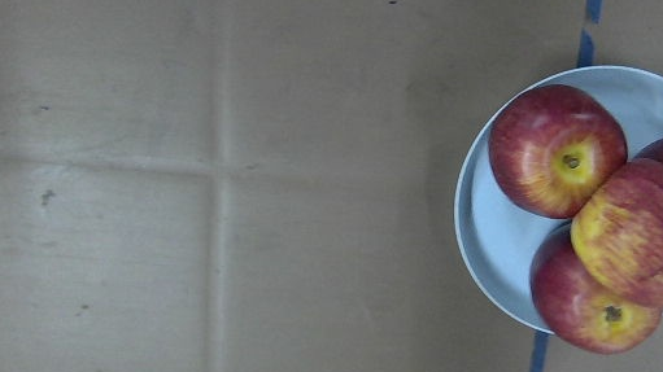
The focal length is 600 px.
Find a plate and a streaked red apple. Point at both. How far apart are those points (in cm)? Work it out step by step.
Plate: at (500, 235), depth ≈ 40.7 cm
Streaked red apple: at (578, 309), depth ≈ 35.9 cm
Difference across the image ≈ 5.4 cm
Depth difference = 40.7 - 35.9 = 4.8 cm
Distance = sqrt(difference across the image^2 + depth difference^2) = sqrt(5.4^2 + 4.8^2) = 7.2 cm
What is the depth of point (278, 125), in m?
0.397
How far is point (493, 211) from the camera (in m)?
0.403
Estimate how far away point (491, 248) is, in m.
0.409
